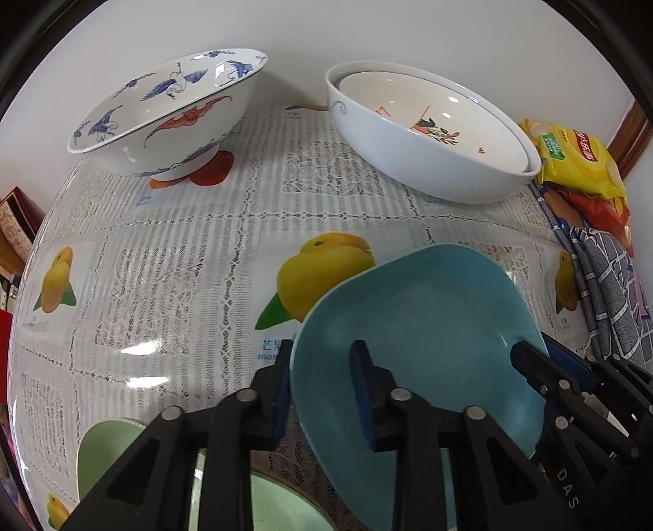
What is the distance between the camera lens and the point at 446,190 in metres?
0.148

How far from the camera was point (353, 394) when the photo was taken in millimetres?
112

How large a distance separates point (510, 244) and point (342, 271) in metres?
0.158

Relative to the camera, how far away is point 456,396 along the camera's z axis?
0.118 meters

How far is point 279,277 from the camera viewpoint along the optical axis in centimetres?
13.6

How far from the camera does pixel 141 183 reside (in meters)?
0.177

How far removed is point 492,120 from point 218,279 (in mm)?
296

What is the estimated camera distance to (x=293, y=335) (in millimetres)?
131

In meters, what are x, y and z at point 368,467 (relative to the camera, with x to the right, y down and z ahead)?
(0.021, 0.084, 0.092)

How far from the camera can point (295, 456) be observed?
106mm

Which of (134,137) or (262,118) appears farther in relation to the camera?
(262,118)

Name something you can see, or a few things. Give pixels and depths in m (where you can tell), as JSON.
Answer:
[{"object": "table", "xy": [172, 245], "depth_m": 0.150}, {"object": "crane-patterned bowl", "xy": [167, 119], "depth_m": 0.099}, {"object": "green plate", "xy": [102, 458]}]

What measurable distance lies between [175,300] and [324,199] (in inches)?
4.78

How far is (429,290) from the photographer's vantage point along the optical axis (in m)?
0.134

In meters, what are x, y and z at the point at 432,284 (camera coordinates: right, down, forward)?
(0.063, 0.000, 0.134)

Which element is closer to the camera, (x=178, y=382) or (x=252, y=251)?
(x=178, y=382)

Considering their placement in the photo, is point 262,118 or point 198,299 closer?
point 198,299

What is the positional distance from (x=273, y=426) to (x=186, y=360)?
0.262 feet
